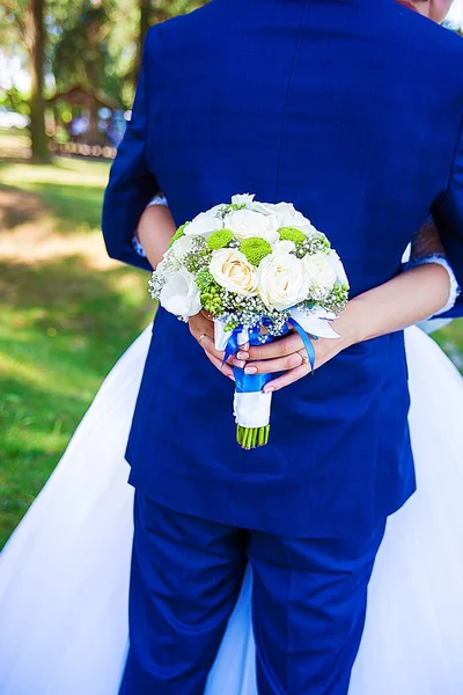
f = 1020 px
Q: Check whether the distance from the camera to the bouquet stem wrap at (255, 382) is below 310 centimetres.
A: yes
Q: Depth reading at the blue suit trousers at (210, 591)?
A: 158 centimetres or so.
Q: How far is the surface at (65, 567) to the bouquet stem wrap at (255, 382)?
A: It's about 75 centimetres.
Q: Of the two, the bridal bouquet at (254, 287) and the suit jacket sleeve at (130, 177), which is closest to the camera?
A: Should be the bridal bouquet.
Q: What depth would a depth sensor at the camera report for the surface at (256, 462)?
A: Roughly 145 centimetres from the viewpoint.
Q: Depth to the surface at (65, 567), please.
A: Estimated at 190 centimetres.
